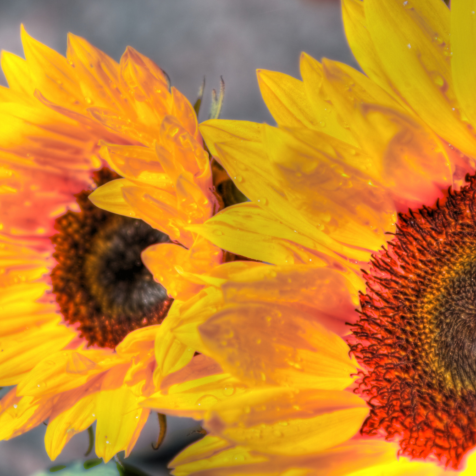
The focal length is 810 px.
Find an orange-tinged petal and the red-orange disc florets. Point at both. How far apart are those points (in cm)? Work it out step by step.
Orange-tinged petal: at (306, 184), depth ~ 17.0 cm
Red-orange disc florets: at (457, 315), depth ~ 17.5 cm
Difference across the image ~ 4.3 cm
Depth difference = 17.5 - 17.0 = 0.5 cm
Distance = sqrt(difference across the image**2 + depth difference**2) = sqrt(4.3**2 + 0.5**2) = 4.3 cm
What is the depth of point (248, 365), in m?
0.164
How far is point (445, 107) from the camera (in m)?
0.164
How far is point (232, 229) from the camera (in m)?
0.172
